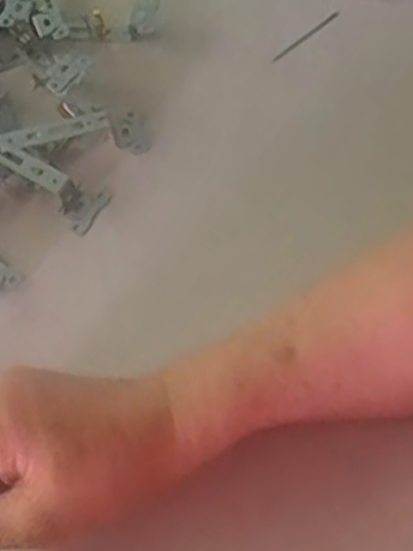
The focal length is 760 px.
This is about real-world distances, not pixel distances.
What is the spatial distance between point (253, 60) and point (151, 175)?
0.111m

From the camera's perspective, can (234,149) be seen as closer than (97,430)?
No

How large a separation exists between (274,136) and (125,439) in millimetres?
233

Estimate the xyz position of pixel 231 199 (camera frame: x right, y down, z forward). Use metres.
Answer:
(0.016, -0.048, 0.470)

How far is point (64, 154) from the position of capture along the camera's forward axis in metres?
0.482

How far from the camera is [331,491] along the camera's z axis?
1.294 feet

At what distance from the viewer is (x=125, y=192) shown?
47.4cm

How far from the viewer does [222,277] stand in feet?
1.456

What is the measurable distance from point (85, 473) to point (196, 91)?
0.881ft

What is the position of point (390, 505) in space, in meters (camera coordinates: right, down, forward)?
(0.093, 0.116, 0.393)

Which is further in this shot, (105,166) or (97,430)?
(105,166)

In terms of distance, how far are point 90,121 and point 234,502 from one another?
0.240 m

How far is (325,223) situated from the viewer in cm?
46.1

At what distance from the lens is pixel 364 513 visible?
0.392 metres

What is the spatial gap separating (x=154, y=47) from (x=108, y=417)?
27.9 centimetres

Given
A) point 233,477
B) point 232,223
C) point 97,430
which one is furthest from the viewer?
point 232,223

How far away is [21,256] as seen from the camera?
1.519 ft

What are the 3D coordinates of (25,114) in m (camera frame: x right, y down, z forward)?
(-0.120, -0.108, 0.504)

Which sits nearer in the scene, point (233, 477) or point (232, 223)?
point (233, 477)

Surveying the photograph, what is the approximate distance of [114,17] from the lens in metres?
0.529

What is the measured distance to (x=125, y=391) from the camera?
1.180ft

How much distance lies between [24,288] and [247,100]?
0.188 m

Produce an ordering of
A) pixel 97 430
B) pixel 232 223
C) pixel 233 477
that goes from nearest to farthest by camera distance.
1. pixel 97 430
2. pixel 233 477
3. pixel 232 223
